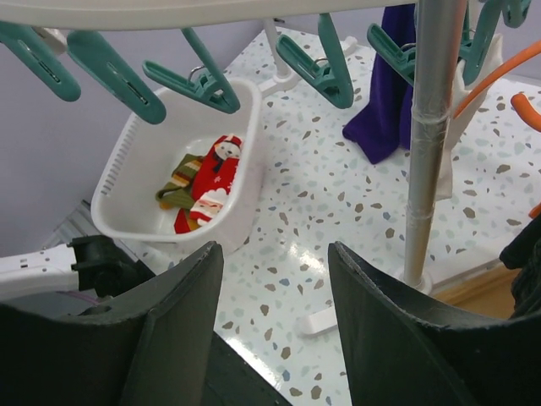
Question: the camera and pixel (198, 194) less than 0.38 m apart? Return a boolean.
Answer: false

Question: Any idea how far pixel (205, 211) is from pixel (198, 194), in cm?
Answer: 5.2 cm

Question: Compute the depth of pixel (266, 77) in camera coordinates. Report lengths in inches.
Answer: 33.1 in

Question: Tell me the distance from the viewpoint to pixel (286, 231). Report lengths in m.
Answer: 0.616 m

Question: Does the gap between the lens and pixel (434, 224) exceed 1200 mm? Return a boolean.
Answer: false

